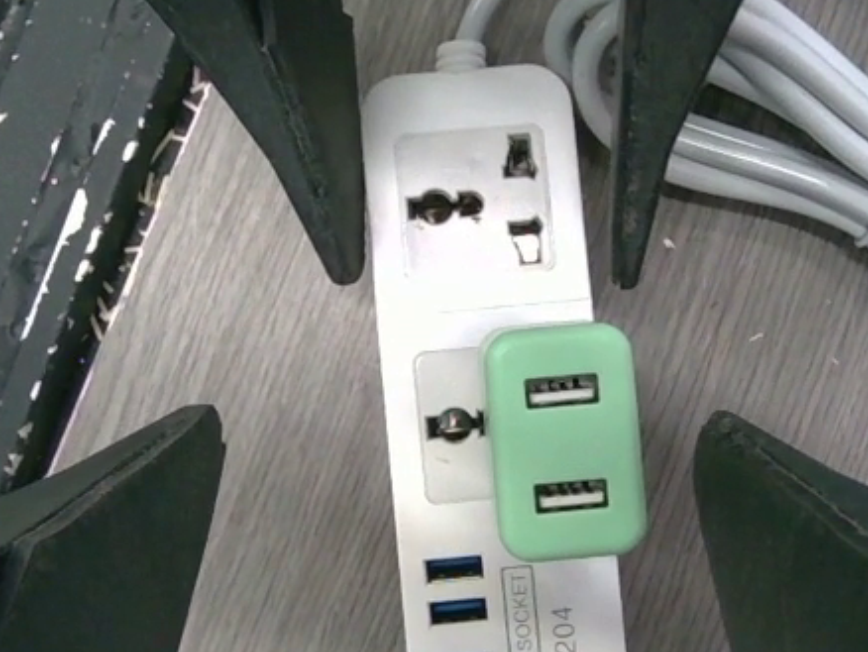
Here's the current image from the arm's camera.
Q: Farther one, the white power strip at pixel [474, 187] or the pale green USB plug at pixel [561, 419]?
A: Between the pale green USB plug at pixel [561, 419] and the white power strip at pixel [474, 187], the one that lies farther from the camera is the white power strip.
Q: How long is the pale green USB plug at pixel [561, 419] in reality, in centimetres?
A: The estimate for the length of the pale green USB plug at pixel [561, 419] is 3.9 centimetres.
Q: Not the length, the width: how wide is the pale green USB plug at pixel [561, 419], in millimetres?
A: Edge to edge, the pale green USB plug at pixel [561, 419] spans 25 millimetres.
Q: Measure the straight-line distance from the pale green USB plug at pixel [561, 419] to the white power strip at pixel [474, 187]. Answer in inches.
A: A straight line from the pale green USB plug at pixel [561, 419] to the white power strip at pixel [474, 187] would be 2.7 inches long.
